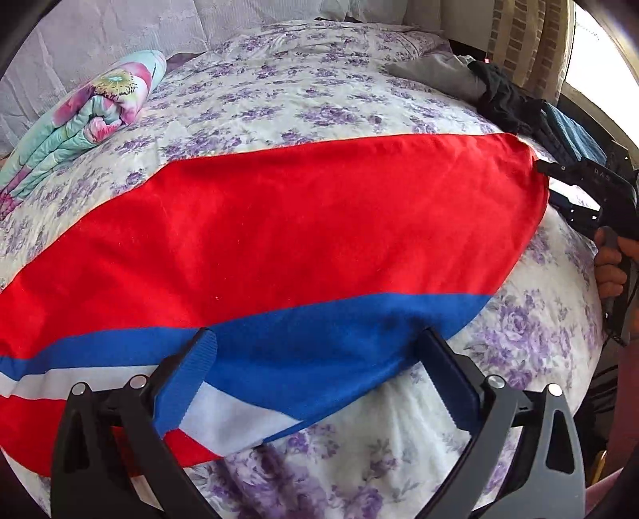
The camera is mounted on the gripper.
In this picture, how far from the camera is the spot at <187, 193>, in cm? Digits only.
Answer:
15.2
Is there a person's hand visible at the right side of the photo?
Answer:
Yes, part of a hand is visible at the right side.
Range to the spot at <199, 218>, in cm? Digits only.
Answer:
14.3
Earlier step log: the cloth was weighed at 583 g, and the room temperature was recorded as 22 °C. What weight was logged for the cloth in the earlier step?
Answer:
The logged weight of the cloth was 583 g.
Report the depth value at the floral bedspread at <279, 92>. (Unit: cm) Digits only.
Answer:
31.5
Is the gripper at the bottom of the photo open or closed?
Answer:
The gripper is open.
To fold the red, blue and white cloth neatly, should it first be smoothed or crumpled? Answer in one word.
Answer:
Smoothed
